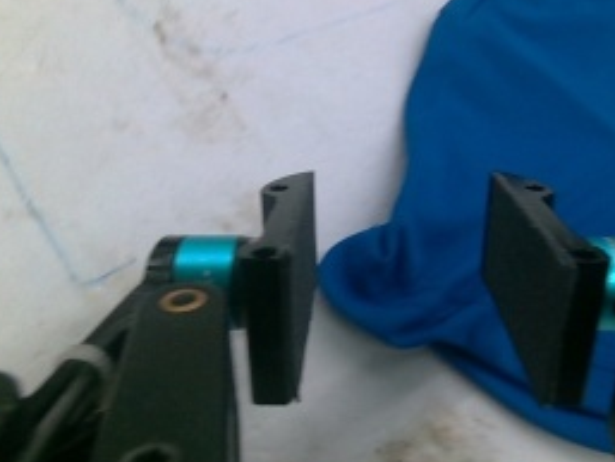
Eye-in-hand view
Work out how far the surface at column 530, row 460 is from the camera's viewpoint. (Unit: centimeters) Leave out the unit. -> 12.1
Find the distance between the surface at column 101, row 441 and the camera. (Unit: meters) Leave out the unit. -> 0.052
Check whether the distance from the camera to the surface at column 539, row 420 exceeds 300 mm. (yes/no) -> No
